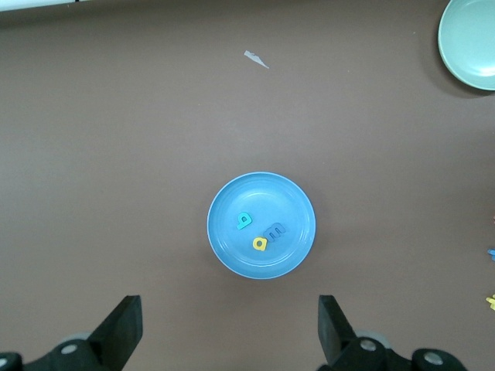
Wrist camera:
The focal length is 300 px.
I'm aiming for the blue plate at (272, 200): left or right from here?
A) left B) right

B) right

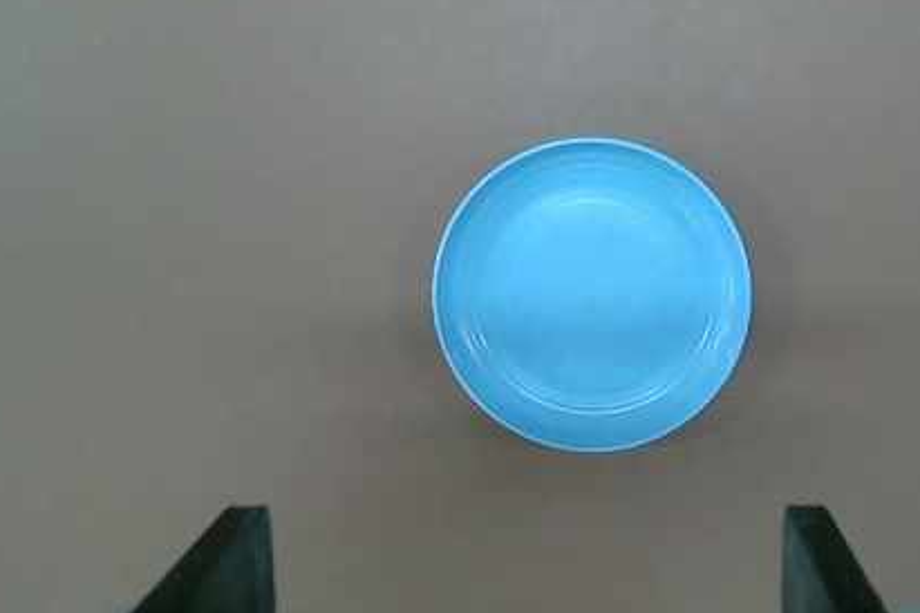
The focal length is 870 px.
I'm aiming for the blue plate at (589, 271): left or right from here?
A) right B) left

A) right

